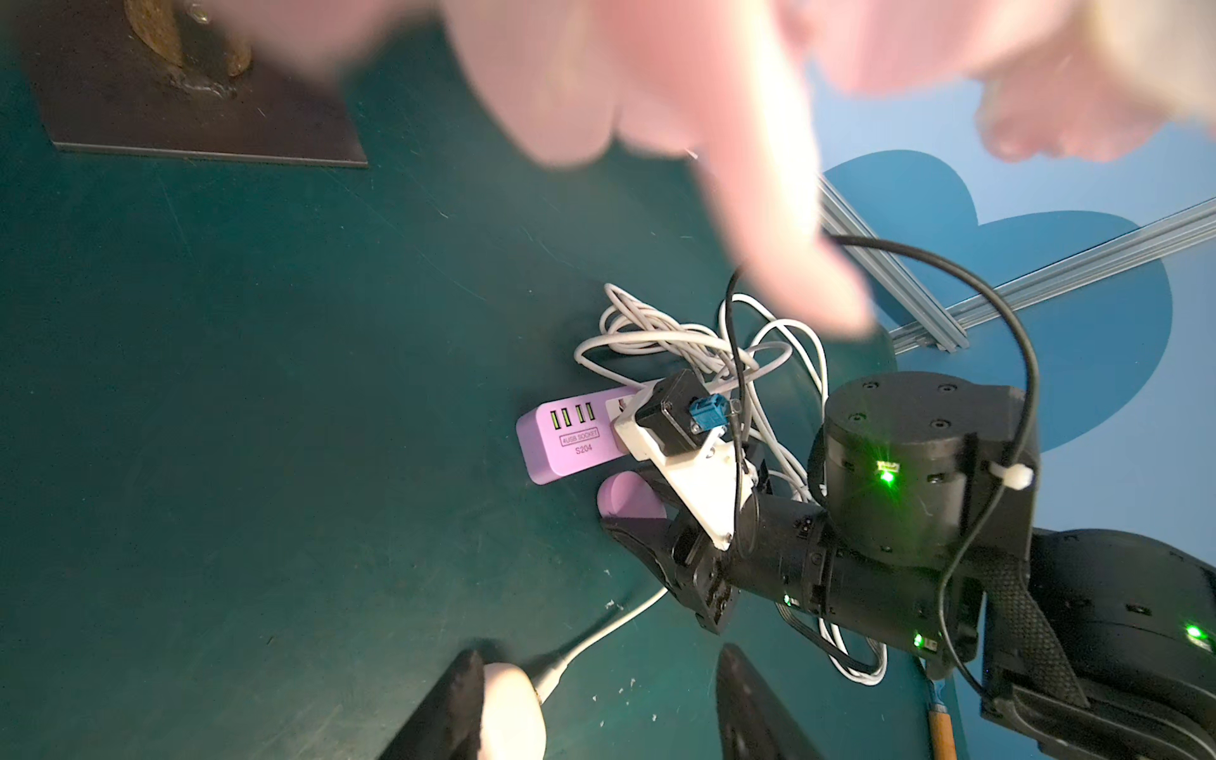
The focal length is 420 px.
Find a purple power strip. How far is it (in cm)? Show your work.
Pixel: (567, 439)
Edge pixels: (572, 397), (592, 466)
Size in pixels = sqrt((592 - 572)**2 + (466 - 397)**2) = 72 px
Actual size ~ 4.7 cm
Distance = focal length * actual size / size in pixels = 420 * 4.7 / 72 = 27.4 cm
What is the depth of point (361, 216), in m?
0.275
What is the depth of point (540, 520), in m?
0.296
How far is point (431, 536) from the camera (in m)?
0.254
